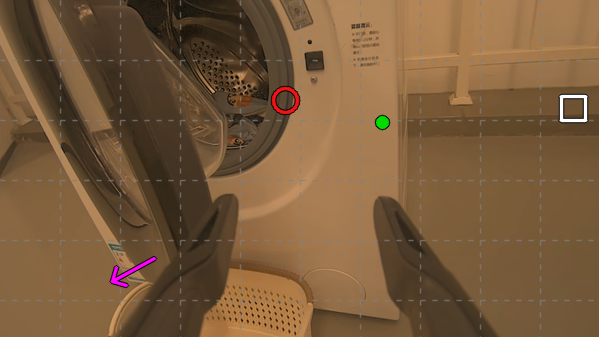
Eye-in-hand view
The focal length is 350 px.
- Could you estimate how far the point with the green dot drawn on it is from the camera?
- approx. 394 millimeters
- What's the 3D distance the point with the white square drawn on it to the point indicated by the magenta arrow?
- approx. 1384 millimeters
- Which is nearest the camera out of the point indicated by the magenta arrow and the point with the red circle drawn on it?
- the point with the red circle drawn on it
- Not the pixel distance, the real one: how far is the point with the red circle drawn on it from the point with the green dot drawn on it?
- approx. 124 millimeters
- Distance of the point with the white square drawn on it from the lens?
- approx. 1045 millimeters
